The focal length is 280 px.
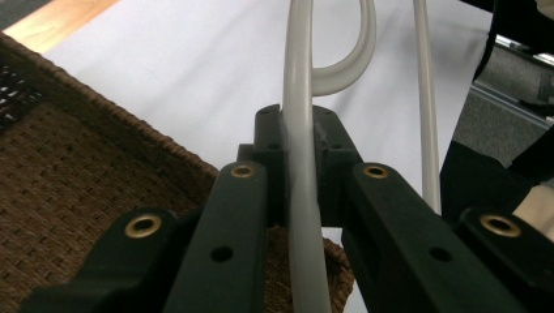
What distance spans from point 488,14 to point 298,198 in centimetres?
58.7

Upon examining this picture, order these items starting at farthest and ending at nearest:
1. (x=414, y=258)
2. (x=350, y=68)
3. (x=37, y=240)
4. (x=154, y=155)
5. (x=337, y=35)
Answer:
1. (x=337, y=35)
2. (x=37, y=240)
3. (x=154, y=155)
4. (x=350, y=68)
5. (x=414, y=258)

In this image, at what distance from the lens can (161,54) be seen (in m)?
0.377

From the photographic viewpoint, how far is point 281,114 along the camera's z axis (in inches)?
4.32

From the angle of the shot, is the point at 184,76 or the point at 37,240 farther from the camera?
the point at 184,76

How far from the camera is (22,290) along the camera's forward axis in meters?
0.244

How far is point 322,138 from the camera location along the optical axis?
9.5 centimetres

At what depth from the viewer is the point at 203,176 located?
19.7 cm

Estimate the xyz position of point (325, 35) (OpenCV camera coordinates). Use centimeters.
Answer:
(7.3, -18.2, 42.6)

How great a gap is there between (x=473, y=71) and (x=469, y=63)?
0.016 meters

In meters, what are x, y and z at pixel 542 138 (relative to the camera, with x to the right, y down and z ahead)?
(0.424, -0.029, 0.450)

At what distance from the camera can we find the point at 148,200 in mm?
287

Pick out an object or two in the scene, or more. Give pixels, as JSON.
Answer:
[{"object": "hanger bar", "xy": [301, 162]}]

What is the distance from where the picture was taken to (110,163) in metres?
0.300

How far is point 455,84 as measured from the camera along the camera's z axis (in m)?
0.404

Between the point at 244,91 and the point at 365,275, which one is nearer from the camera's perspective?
the point at 365,275

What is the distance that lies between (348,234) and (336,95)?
0.316 m

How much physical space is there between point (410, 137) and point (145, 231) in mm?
359
